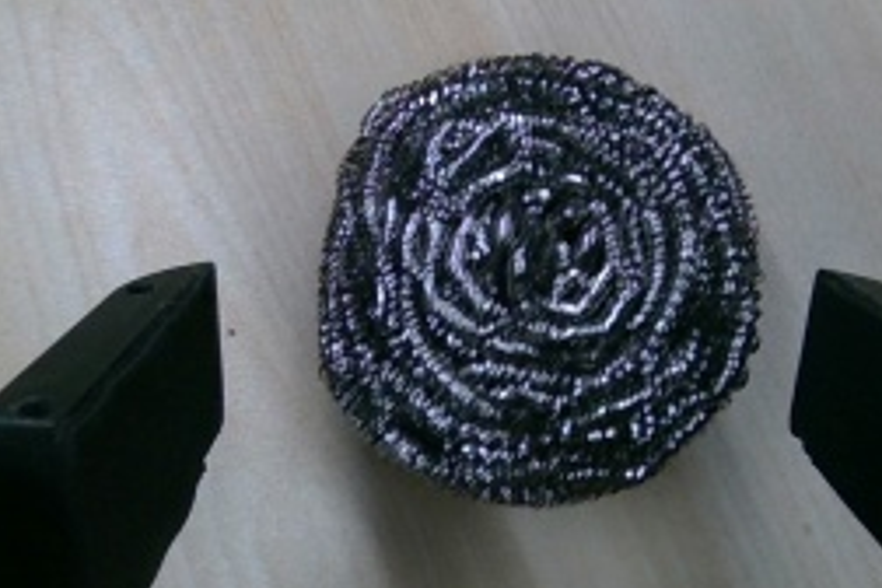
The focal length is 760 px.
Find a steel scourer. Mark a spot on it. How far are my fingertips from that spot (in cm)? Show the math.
Where the fingertips would meet: pixel (492, 292), depth ≈ 11.2 cm
Steel scourer: pixel (540, 271), depth ≈ 9.2 cm
Forward = object depth - fingertip depth = 9.2 - 11.2 = -2.0 cm
Right of the fingertips ≈ 0.4 cm
Down from the fingertips ≈ -0.4 cm
Distance = √(forward² + right² + down²) = √((-2.0)² + 0.4² + (-0.4)²) = 2.1 cm
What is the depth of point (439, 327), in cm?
9.2
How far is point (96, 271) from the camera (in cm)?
13.3
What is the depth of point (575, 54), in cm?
13.2
